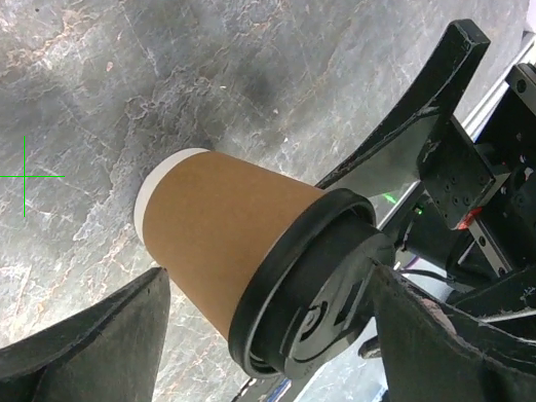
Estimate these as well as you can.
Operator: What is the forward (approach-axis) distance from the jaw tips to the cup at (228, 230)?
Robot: About 2.9cm.
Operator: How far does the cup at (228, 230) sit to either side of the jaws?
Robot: Left by 1.7cm.
